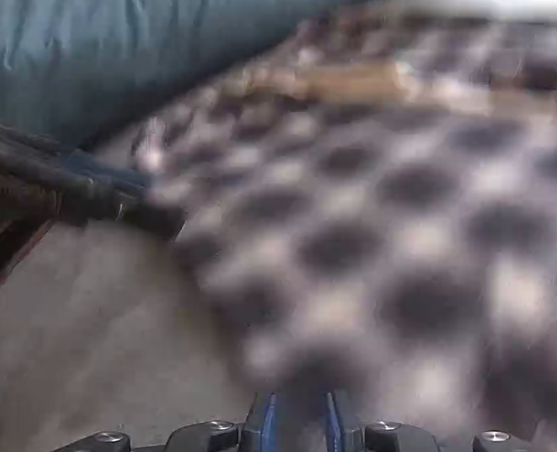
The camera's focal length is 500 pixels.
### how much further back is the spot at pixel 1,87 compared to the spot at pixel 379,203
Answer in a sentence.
Subtracting the depth of the spot at pixel 379,203 from that of the spot at pixel 1,87 gives 260 mm.

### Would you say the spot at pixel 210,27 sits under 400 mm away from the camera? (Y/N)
N

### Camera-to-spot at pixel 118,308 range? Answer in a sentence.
The camera sees the spot at pixel 118,308 at a depth of 261 mm.

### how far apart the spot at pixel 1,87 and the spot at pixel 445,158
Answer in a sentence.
Measured in 3D, the distance from the spot at pixel 1,87 to the spot at pixel 445,158 is 512 mm.

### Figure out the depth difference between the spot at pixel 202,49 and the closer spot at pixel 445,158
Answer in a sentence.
Measured from the camera, the spot at pixel 202,49 sits behind the spot at pixel 445,158 by 384 mm.

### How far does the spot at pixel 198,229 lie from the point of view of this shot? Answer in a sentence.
From the viewpoint of this photo, the spot at pixel 198,229 is 300 mm away.

